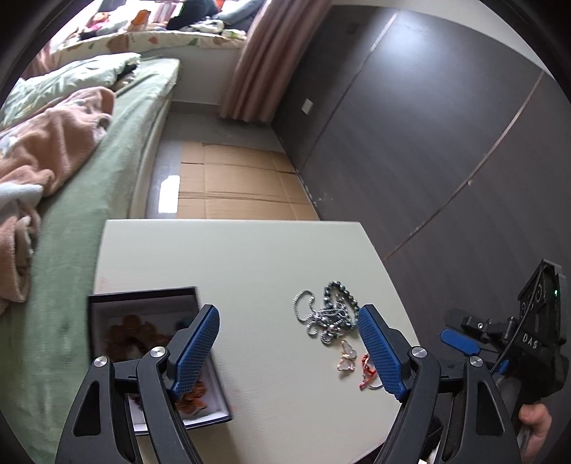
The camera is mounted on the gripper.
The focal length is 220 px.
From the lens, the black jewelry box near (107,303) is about 5 inches away.
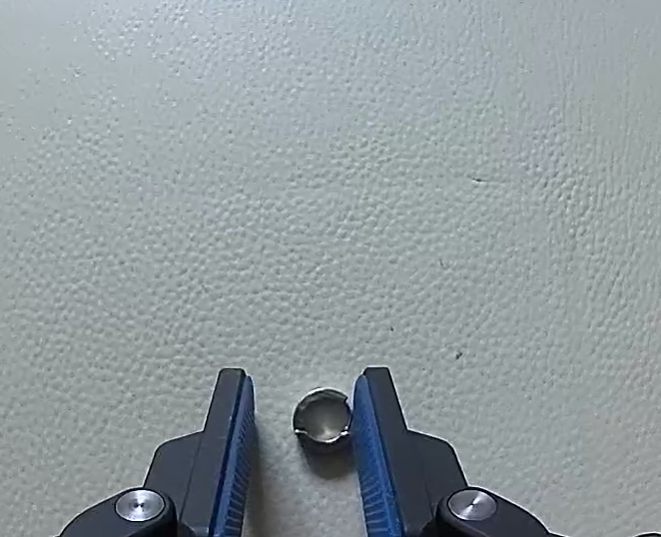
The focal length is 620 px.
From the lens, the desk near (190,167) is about 6 inches away.
